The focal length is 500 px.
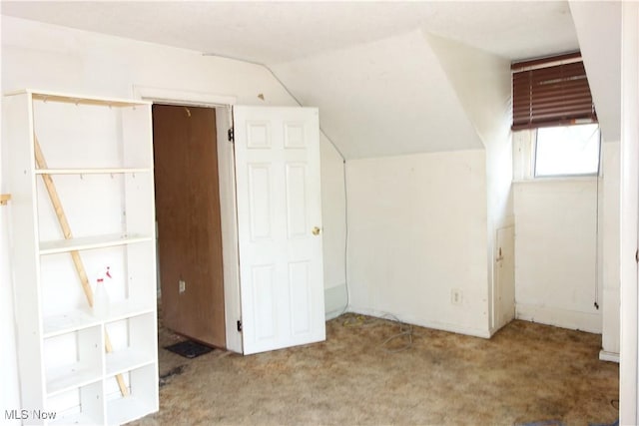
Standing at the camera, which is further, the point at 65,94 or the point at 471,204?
the point at 471,204

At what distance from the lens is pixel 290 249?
12.8 ft

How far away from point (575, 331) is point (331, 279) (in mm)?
2108

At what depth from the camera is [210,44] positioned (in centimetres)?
330

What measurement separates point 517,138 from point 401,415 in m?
2.74

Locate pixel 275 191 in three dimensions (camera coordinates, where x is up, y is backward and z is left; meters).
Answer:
(0.17, -3.82, 0.34)

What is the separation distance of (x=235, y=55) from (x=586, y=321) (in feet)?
11.5

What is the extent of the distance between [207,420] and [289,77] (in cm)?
259

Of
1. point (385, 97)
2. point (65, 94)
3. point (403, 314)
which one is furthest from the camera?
point (403, 314)

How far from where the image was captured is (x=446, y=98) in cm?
361

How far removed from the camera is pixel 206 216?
4.01m

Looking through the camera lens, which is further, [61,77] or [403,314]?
[403,314]

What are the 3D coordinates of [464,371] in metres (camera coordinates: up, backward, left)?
(-1.07, -3.36, -0.98)

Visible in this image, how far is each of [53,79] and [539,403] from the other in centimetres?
331

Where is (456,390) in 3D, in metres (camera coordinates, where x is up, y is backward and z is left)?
(-1.10, -3.07, -0.85)

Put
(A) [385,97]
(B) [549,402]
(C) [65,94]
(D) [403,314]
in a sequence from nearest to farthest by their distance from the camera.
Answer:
(C) [65,94], (B) [549,402], (A) [385,97], (D) [403,314]

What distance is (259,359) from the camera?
3678mm

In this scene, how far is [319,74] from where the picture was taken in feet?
12.5

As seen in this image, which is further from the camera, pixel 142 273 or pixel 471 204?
pixel 471 204

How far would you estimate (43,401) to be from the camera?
92.9 inches

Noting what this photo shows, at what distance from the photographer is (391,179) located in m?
4.50

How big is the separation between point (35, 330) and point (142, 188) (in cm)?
92

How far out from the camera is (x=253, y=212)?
3.74 metres
